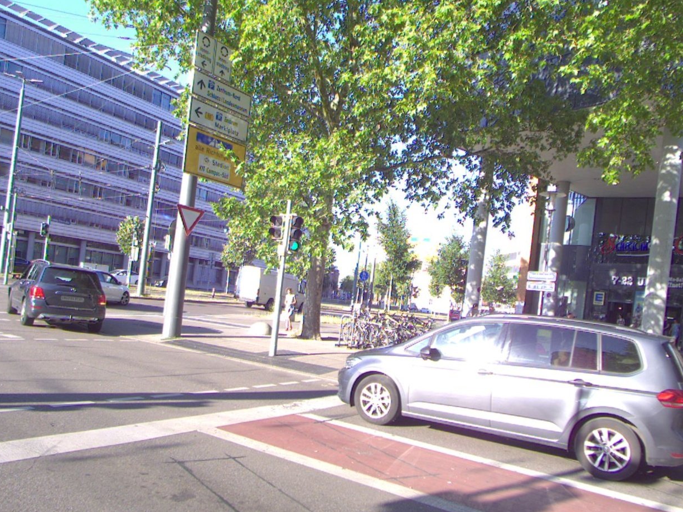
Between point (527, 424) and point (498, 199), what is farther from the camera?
point (498, 199)

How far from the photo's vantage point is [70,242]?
209ft

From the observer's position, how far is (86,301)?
43.0 ft

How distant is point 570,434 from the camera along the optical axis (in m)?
6.03

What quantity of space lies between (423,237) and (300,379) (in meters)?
40.3

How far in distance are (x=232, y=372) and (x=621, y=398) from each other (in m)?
6.73

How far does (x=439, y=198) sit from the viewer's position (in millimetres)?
17860

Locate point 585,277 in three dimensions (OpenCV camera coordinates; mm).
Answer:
(16828, 1469, 38273)

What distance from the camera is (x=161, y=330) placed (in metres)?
16.3

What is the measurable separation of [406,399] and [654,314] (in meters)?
19.6

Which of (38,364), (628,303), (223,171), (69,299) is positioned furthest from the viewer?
(628,303)

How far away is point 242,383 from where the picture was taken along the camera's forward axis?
9165 millimetres

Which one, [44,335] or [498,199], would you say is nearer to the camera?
[44,335]

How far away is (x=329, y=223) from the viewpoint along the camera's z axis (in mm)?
17258

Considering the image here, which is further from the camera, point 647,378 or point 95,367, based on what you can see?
point 95,367

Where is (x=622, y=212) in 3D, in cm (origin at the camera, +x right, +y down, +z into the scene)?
(1888, -276, 3758)

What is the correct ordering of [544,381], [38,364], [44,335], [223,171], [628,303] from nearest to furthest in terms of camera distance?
1. [544,381]
2. [38,364]
3. [44,335]
4. [223,171]
5. [628,303]

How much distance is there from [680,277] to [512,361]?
98.6 feet

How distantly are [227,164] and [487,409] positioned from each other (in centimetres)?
1092

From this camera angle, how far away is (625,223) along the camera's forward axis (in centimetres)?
3959

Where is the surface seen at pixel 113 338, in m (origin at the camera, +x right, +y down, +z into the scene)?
(-5.71, 1.98, 13.57)

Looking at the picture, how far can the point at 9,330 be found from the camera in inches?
481

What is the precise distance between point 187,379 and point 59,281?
6.00 meters
